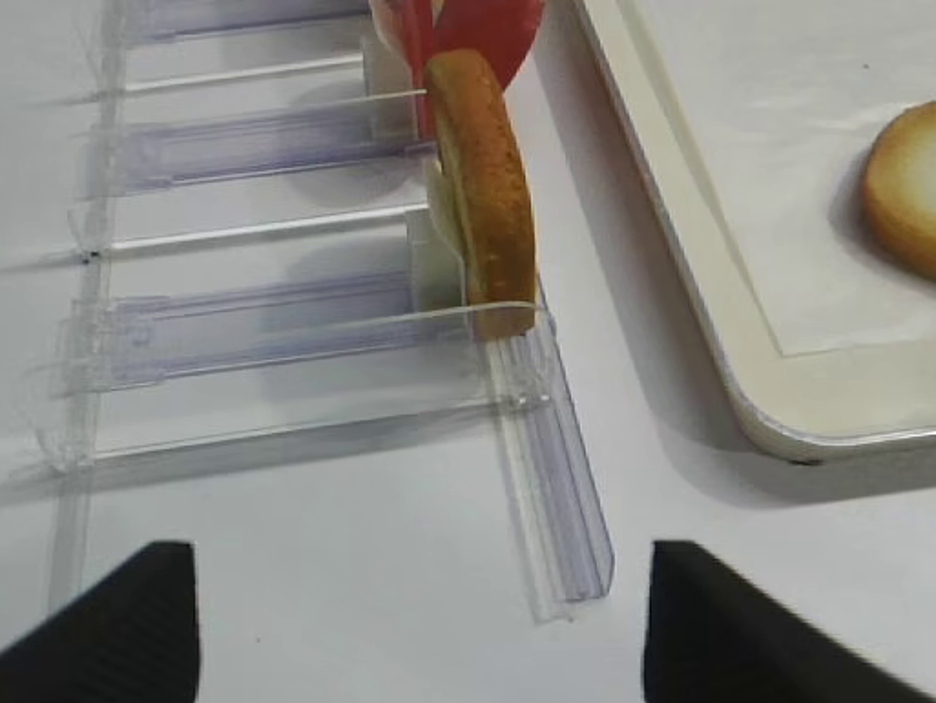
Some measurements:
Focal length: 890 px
> how far left-right is the all-brown domed bun seen at [482, 183] relative to the hand
Use cm. Leave out the unit. Count right as positive.
2.0
> fingertips to the all-brown domed bun seen at [482, 183], forward component along the approach axis only in cm? Leave out the unit.
17.3
